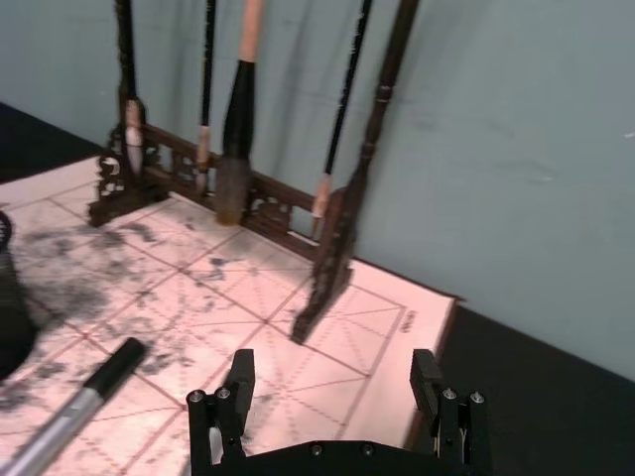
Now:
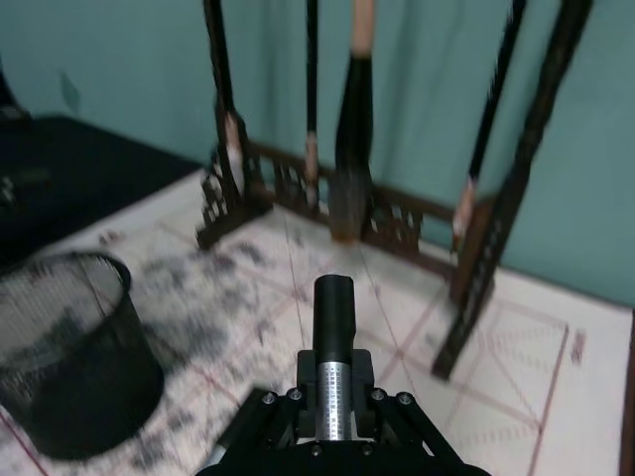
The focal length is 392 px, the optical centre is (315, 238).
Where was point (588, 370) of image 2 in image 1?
[412, 337]
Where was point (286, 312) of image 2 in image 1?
[168, 284]
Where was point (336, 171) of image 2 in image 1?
[222, 157]
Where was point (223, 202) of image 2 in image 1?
[119, 179]
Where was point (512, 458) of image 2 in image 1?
[342, 397]
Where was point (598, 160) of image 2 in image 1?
[431, 177]
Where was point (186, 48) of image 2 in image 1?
[95, 34]
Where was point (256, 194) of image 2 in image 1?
[152, 181]
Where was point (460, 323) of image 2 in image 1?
[315, 294]
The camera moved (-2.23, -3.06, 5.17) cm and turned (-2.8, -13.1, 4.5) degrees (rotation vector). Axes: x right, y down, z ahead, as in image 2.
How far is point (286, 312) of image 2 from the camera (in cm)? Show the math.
Same point in image 1: (168, 284)
Lens distortion: small
Without the rotation = (168, 284) rotated by (2.8, 13.1, -4.5) degrees = (267, 270)
Parallax in y = 270 - 312 = -42 px
Pixels from centre = 270 - 238 = 32 px
Depth = (focal length * move down - pixels from centre * move ahead) / parallax = (392 * (-3.06) - 32 * 5.17) / (-42) = (-1199.52 - 165.44) / (-42) = -1364.96 / (-42) = 32.5 cm
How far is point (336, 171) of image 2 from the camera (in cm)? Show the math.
Same point in image 1: (222, 157)
Lens distortion: small
Without the rotation = (222, 157) rotated by (2.8, 13.1, -4.5) degrees = (306, 143)
Parallax in x = 306 - 336 = -30 px
Pixels from centre = 306 - 315 = -9 px
Depth = (focal length * move right - pixels from centre * move ahead) / parallax = (392 * (-2.23) - (-9) * 5.17) / (-30) = (-874.16 - (-46.53)) / (-30) = -827.63 / (-30) = 27.6 cm
